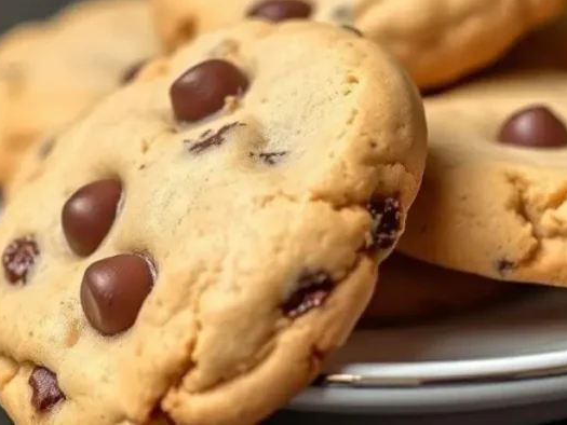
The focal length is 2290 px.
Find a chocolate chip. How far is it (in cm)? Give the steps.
Pixel: (205, 90)
Edge pixels: (172, 107), (241, 71)
Apparent span = √((241 - 172)² + (107 - 71)²) = 78 px
Physical span ≈ 1.0 cm
Depth = focal length × physical span / apparent span = 2290 × 1.0 / 78 = 29.4 cm
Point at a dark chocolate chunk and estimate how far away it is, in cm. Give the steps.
Pixel: (116, 291)
Edge pixels: (94, 328), (138, 254)
Apparent span = √((138 - 94)² + (328 - 254)²) = 86 px
Physical span ≈ 1.1 cm
Depth = focal length × physical span / apparent span = 2290 × 1.1 / 86 = 29.3 cm
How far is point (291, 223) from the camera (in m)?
0.276
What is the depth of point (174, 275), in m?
0.277
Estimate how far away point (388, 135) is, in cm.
28.4
